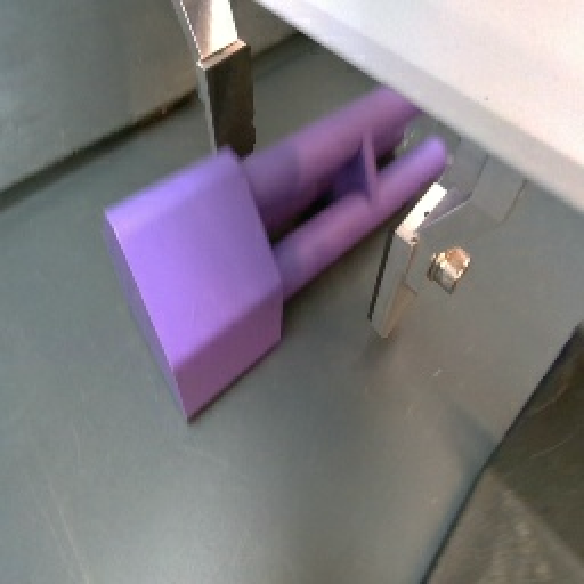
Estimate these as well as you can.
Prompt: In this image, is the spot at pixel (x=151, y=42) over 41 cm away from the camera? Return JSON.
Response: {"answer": false}

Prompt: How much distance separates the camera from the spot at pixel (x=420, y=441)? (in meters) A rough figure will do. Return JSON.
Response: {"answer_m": 0.12}

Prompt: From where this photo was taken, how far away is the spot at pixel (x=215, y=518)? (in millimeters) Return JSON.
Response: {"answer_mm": 107}

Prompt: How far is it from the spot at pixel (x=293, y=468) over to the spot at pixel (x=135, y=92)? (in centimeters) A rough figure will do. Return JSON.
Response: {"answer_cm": 17}

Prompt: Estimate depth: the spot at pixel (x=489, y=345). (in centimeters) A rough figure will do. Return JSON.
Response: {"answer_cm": 14}

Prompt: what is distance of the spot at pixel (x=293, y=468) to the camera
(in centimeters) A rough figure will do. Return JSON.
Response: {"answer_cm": 11}

